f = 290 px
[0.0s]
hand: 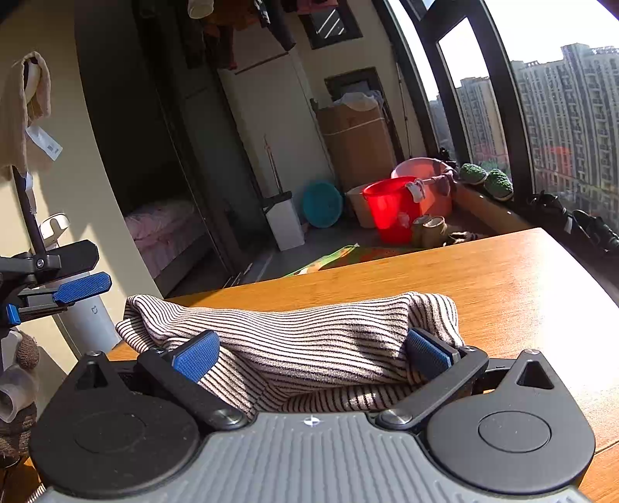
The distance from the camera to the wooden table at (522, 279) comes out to 21 centimeters.
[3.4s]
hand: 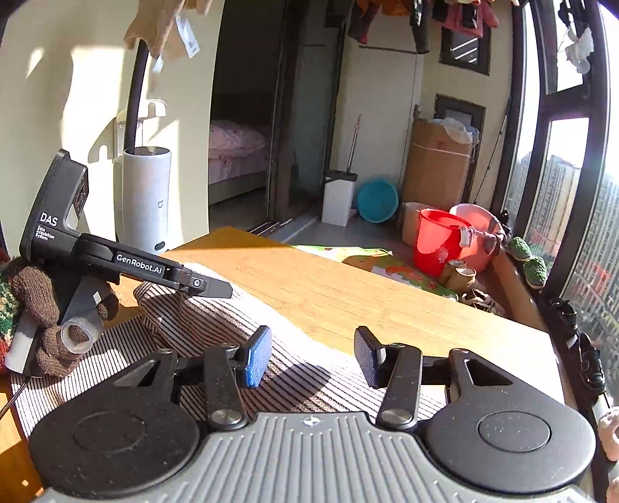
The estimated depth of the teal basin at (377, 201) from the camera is 229 centimeters.
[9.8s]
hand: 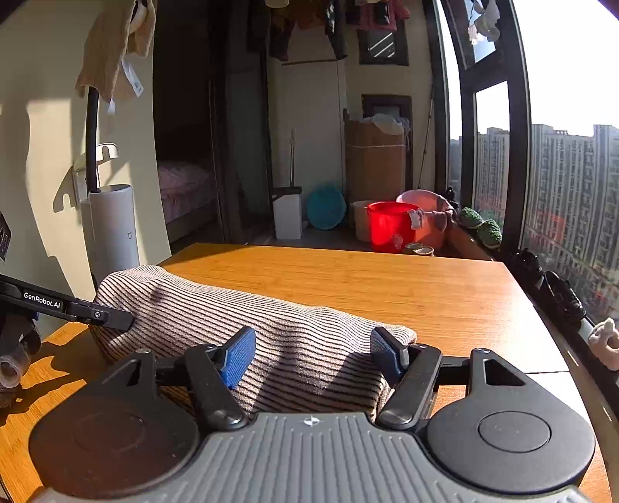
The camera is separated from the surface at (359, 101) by 224 centimeters.
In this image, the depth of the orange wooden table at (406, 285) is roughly 37 centimeters.
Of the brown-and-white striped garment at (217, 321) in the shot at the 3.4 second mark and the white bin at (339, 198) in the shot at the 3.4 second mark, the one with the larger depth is the white bin.
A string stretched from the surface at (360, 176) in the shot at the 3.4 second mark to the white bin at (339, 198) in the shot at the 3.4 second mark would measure 49 centimeters.
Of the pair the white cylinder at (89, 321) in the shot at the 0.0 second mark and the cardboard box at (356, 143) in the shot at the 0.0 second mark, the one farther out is the cardboard box.
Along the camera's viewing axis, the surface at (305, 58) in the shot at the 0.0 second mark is 199 centimeters out.
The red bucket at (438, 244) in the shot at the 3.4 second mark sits 152 centimeters from the camera.
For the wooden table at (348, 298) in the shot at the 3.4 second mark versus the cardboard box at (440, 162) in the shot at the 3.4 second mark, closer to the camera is the wooden table.
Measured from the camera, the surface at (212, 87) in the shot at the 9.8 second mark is 150 centimeters away.
